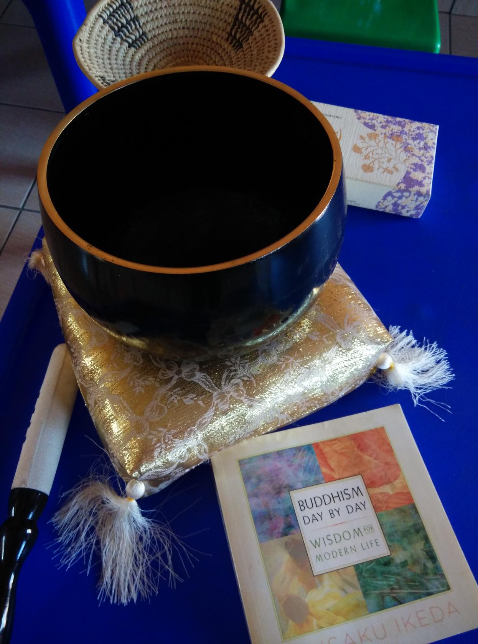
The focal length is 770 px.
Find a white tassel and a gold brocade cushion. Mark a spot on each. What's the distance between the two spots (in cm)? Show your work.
White tassel: pixel (116, 539), depth: about 50.5 cm
Gold brocade cushion: pixel (215, 390), depth: about 51.8 cm
Gap in the image plane: about 11.7 cm
Depth gap = 51.8 - 50.5 = 1.3 cm
Total distance = sqrt(gap in the image plane^2 + depth gap^2) = sqrt(11.7^2 + 1.3^2) = 11.8 cm
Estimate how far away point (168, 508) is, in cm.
52.6
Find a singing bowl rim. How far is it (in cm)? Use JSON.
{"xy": [194, 268], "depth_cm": 39.9}
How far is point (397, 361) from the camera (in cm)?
56.8
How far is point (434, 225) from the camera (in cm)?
64.8
